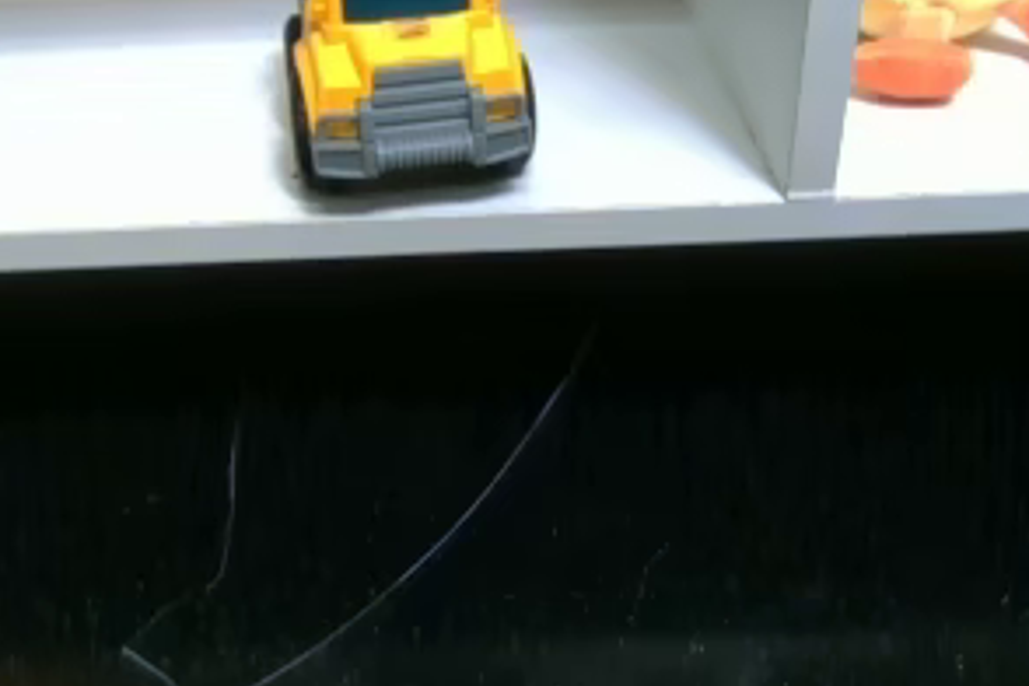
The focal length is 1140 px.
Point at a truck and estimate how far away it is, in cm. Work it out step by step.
Position in the image: (407, 68)
Edge pixels: (289, 34), (502, 13)
Apparent size = √((502 - 289)² + (34 - 13)²) = 214 px
Actual size ≈ 5.7 cm
Depth = focal length · actual size / apparent size = 1140 · 5.7 / 214 = 30.4 cm
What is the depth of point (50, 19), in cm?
44.9
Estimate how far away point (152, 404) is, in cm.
39.9
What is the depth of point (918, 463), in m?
0.349
